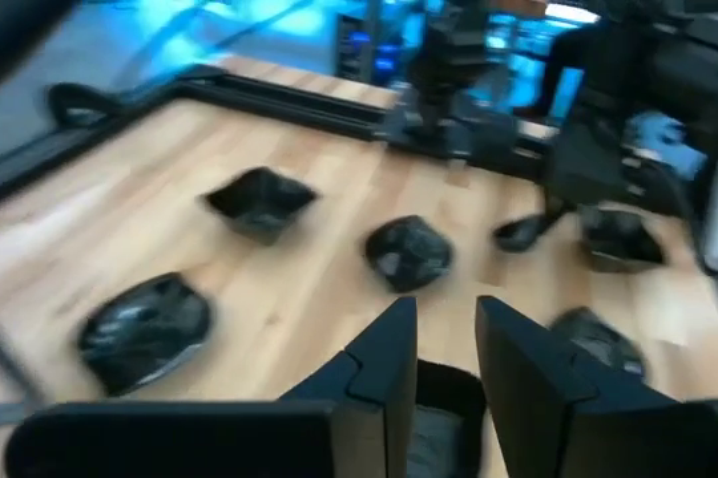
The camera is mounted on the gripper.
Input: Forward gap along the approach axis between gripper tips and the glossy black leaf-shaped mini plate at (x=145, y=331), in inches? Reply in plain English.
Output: Looking down the gripper's axis, the fingertips are behind the glossy black leaf-shaped mini plate at (x=145, y=331) by 6.6 inches.
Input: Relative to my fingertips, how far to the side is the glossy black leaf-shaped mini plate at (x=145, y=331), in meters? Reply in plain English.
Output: To be in line with the glossy black leaf-shaped mini plate at (x=145, y=331), the fingertips should slide 0.198 meters left.
